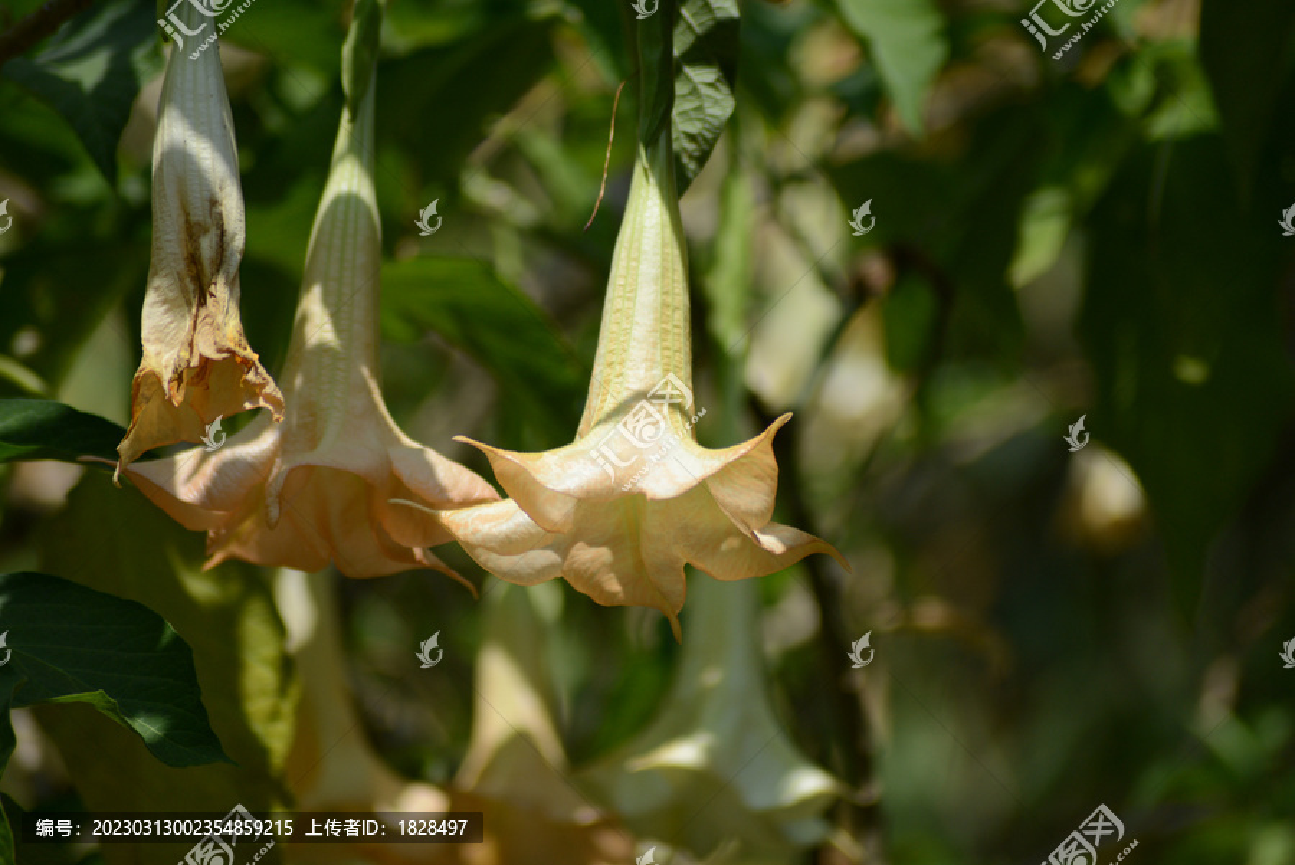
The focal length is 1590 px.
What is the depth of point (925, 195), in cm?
111.3
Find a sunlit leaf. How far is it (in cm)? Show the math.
Position in the image: (485, 330)
Edges: (387, 264), (583, 395)
Apparent size = √((583 - 387)² + (395 - 264)²) = 236 px
Actual size ≈ 12.6 cm
Depth = focal length · actual size / apparent size = 1590 · 12.6 / 236 = 84.9 cm
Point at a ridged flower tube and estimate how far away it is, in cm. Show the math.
Position in the image: (323, 422)
Edges: (301, 569), (374, 77)
Apparent size = √((374 - 301)² + (569 - 77)²) = 497 px
Actual size ≈ 21.8 cm
Depth = focal length · actual size / apparent size = 1590 · 21.8 / 497 = 69.7 cm
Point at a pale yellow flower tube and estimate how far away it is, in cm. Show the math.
Position in the image: (638, 448)
Edges: (620, 603), (668, 128)
Apparent size = √((668 - 620)² + (603 - 128)²) = 477 px
Actual size ≈ 19.8 cm
Depth = focal length · actual size / apparent size = 1590 · 19.8 / 477 = 66.0 cm
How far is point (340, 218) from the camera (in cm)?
70.7
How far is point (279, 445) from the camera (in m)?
0.681
